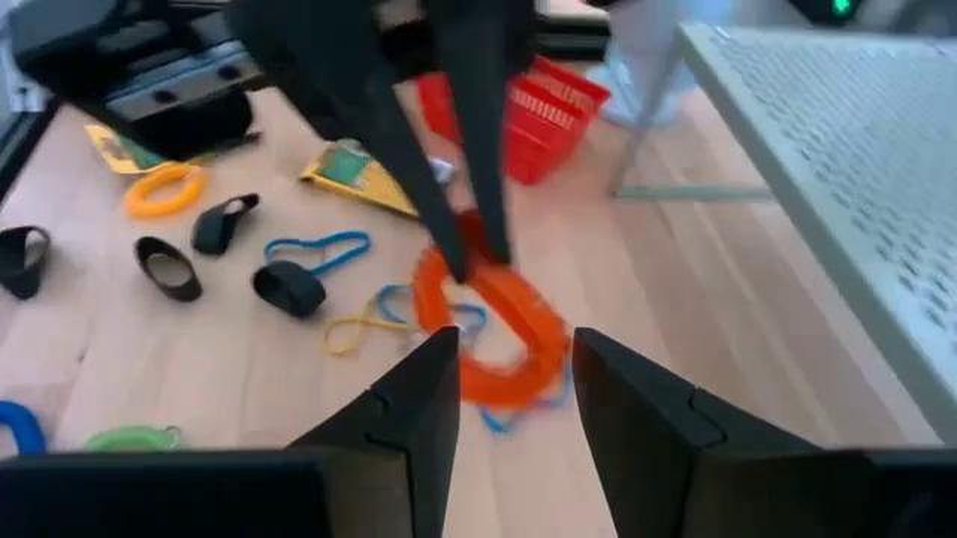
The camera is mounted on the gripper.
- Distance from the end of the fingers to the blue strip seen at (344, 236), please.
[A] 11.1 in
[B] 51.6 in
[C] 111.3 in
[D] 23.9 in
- A
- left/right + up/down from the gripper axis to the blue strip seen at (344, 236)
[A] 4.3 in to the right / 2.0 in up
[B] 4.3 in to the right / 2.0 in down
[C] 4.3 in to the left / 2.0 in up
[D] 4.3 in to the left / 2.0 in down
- D
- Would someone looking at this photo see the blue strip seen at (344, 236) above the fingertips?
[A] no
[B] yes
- B
